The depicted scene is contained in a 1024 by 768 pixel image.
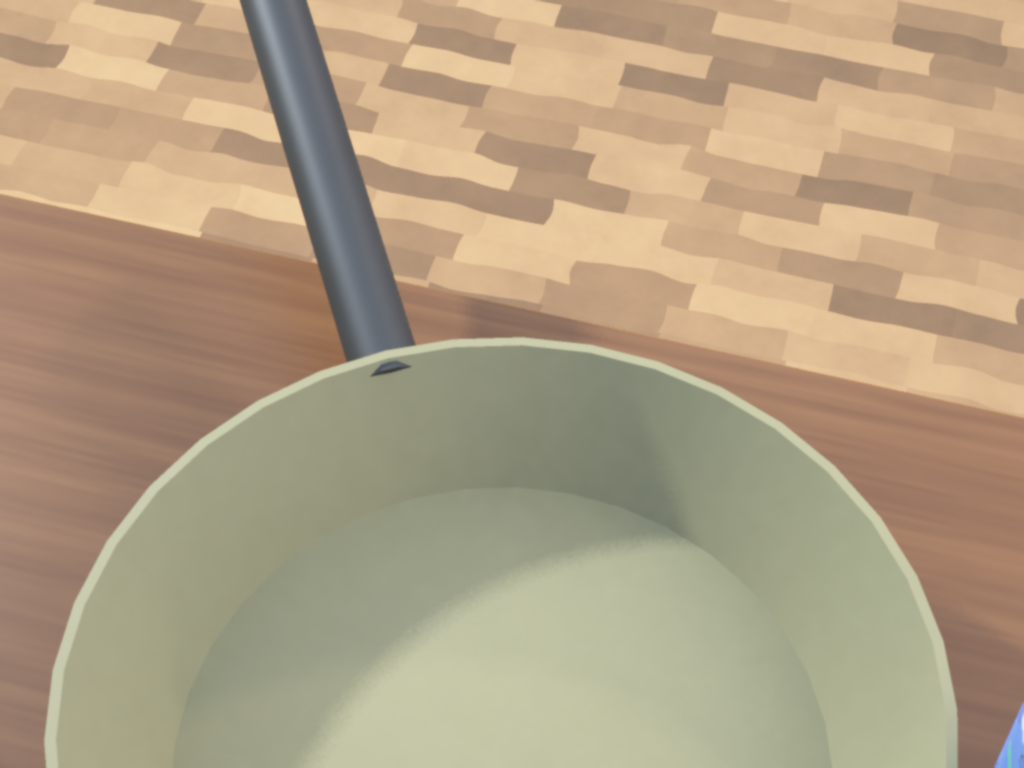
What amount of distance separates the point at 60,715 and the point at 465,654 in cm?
12.0

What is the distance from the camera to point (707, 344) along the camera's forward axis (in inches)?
62.59

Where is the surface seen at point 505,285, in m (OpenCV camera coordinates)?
(-0.006, -0.083, 1.628)

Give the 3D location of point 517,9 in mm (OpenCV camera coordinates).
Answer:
(5, -358, 1838)

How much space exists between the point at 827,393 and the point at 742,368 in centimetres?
2.9

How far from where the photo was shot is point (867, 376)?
157.0 cm

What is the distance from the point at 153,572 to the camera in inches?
21.54

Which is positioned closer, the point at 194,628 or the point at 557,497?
the point at 194,628

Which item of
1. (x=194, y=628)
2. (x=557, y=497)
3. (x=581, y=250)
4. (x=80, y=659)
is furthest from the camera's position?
(x=581, y=250)

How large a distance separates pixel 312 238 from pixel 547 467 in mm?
104

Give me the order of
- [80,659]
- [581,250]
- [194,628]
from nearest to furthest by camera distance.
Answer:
[80,659] → [194,628] → [581,250]

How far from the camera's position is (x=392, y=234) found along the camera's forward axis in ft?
5.455

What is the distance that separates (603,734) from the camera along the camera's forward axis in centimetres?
54.7

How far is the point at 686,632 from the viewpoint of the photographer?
1.861ft

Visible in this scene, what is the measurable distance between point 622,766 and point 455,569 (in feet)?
0.265

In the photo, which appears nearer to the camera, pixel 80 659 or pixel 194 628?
pixel 80 659

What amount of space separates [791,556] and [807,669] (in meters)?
0.033

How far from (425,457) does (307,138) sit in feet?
0.362

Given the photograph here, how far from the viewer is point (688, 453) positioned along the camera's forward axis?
22.80 inches

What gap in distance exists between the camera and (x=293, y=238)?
166.0cm

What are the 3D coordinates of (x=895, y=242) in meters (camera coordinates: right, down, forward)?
(0.331, -0.122, 1.659)

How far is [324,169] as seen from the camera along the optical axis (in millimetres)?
608
